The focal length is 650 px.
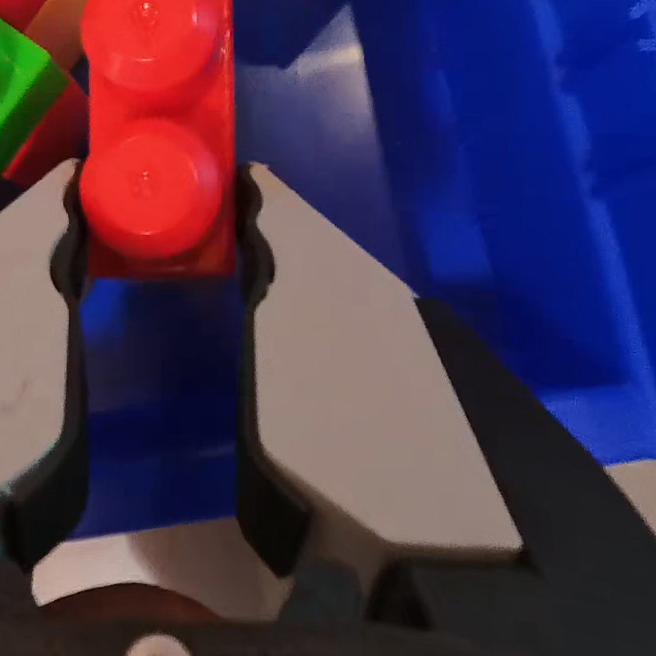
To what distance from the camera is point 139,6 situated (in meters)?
0.11

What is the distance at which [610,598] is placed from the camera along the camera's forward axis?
7.1cm

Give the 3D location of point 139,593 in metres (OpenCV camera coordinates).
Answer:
(-0.051, 0.068, 0.175)

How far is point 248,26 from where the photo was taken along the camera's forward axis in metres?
0.19

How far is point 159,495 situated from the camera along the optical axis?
0.14m

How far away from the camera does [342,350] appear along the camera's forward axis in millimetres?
89

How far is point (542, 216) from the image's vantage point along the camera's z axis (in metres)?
0.17

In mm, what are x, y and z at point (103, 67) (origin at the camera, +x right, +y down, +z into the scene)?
(-41, -49, 109)

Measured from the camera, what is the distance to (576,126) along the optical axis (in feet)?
0.49

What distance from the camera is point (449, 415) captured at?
0.09 m

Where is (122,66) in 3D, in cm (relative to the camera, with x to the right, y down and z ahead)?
(-3.8, -4.8, 10.8)

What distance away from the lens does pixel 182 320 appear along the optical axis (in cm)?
18.9
